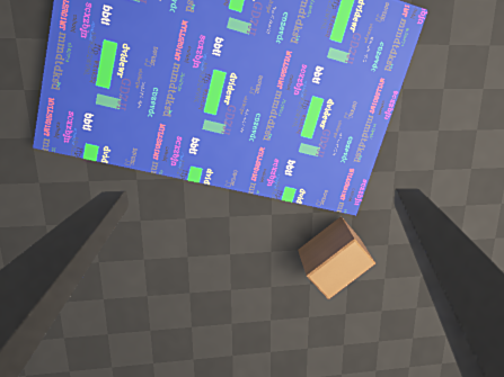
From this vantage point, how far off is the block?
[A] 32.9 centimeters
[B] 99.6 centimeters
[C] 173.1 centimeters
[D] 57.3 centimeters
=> [A] 32.9 centimeters
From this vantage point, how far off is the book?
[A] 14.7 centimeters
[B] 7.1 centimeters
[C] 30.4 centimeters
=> [C] 30.4 centimeters
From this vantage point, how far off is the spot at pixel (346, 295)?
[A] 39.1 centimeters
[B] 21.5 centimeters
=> [A] 39.1 centimeters
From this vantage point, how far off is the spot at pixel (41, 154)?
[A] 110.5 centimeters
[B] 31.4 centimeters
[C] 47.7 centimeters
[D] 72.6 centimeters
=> [B] 31.4 centimeters
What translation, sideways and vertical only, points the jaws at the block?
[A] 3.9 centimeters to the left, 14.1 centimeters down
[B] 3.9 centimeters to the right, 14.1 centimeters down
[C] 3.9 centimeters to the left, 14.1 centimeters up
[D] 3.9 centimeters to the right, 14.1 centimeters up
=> [B] 3.9 centimeters to the right, 14.1 centimeters down
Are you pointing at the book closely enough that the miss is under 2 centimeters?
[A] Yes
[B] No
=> [B] No
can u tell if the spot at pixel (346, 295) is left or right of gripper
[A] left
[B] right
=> [B] right
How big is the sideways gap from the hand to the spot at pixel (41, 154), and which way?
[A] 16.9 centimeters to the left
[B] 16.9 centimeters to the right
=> [A] 16.9 centimeters to the left
